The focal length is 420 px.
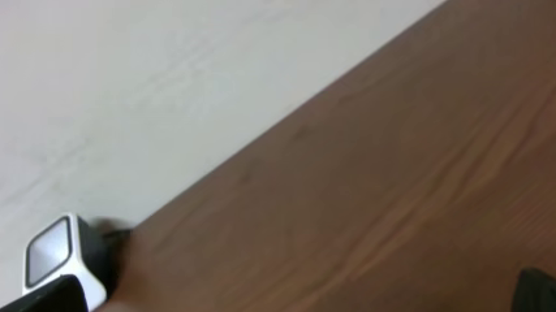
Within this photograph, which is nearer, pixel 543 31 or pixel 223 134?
pixel 543 31

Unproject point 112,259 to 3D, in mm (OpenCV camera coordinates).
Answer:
(-226, 142, 586)

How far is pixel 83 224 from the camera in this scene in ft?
1.85

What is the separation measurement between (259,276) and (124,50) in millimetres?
342

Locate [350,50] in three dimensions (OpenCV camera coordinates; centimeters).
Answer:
(10.6, -15.3, 60.6)

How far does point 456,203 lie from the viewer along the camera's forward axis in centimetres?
31.3

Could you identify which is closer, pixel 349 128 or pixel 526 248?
pixel 526 248

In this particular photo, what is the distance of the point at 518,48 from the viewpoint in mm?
416

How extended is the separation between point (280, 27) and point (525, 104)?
13.04 inches

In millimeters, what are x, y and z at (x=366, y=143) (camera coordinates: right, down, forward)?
(95, -13, 447)

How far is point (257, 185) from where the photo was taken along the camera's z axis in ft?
1.70

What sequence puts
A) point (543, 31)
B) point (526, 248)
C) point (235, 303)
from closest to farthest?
point (526, 248) < point (235, 303) < point (543, 31)

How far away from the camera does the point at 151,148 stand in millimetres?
598

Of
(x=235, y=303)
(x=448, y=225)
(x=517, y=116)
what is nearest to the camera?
(x=448, y=225)

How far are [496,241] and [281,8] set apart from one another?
412 millimetres

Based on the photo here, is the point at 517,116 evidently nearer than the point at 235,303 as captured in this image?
Yes

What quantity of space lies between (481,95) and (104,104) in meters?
0.45

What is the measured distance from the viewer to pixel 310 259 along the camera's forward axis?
363 millimetres

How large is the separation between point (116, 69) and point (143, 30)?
62 mm

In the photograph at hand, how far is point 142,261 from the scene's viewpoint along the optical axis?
540 millimetres

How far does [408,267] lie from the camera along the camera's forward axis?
0.30 m

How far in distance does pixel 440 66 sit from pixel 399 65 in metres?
0.07

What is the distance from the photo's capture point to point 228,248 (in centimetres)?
44.7
